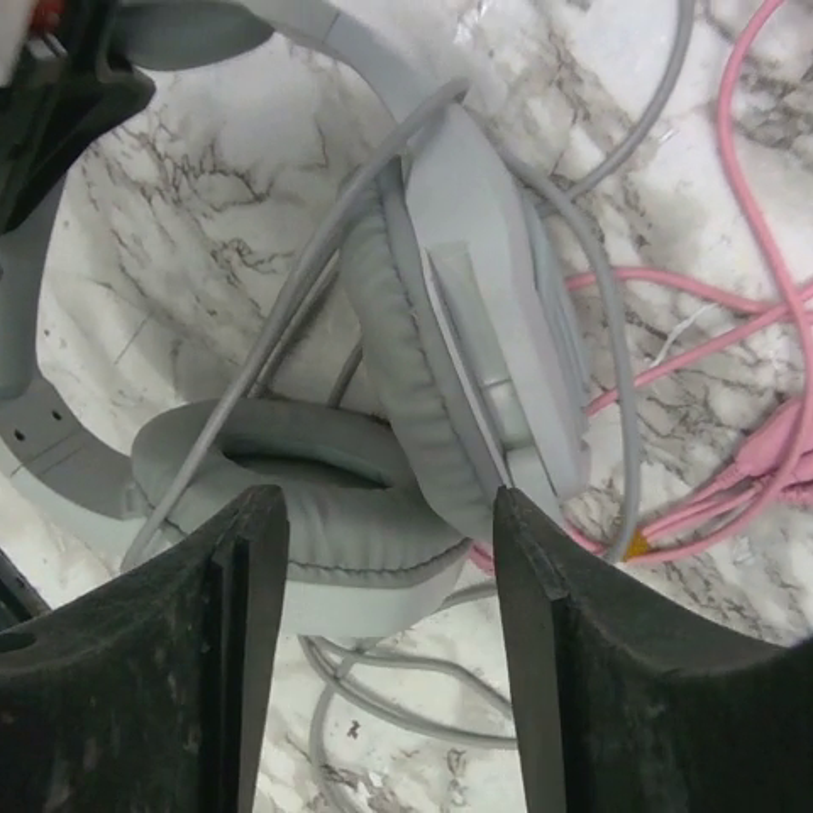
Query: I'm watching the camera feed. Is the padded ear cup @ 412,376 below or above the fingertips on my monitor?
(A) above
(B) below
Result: (A) above
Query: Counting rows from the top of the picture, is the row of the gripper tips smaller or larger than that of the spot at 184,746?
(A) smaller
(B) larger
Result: (A) smaller
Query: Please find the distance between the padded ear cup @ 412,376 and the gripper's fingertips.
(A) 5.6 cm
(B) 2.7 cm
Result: (A) 5.6 cm
